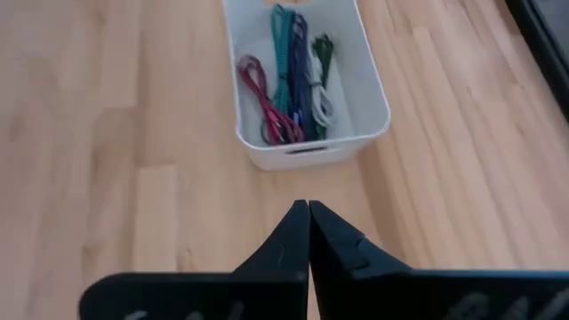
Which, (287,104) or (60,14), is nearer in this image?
(287,104)

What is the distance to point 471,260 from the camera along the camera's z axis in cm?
30.9

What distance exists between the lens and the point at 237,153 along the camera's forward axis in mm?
335

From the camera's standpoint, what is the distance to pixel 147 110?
1.136 feet

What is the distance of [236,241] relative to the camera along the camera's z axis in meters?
0.302

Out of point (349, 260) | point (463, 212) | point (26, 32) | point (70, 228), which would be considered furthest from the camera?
point (26, 32)

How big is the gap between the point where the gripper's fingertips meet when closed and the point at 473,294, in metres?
0.075

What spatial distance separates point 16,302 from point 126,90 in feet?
0.805

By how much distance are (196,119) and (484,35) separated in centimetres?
43.2

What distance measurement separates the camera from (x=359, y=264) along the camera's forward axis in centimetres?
6.0

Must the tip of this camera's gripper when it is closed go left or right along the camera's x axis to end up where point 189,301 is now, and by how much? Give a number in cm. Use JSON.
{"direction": "left", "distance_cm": 2.2}

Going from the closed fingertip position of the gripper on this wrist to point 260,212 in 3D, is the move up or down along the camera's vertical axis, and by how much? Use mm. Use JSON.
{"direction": "down", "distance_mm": 37}

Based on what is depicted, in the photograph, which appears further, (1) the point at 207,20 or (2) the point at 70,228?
(1) the point at 207,20

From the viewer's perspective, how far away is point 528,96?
1.268 ft

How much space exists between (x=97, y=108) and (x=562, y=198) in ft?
1.868

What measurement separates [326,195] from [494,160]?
218 mm

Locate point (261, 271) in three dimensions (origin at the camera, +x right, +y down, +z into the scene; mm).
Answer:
(-4, 22, 57)

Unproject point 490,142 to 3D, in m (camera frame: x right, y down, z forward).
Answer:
(0.263, -0.024, 0.359)

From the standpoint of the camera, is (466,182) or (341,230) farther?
(466,182)

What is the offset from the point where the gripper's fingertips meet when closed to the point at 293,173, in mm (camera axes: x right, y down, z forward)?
(3, -5, 221)

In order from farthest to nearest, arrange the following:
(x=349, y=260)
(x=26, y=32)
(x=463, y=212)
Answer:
1. (x=26, y=32)
2. (x=463, y=212)
3. (x=349, y=260)

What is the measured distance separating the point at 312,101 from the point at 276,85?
0.215 ft

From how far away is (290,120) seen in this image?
311 millimetres

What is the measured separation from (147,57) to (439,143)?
0.390 m

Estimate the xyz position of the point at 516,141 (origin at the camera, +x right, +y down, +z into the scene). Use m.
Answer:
(0.299, -0.025, 0.361)

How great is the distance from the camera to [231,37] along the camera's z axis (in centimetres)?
32.2

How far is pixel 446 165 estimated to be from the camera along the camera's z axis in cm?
34.5
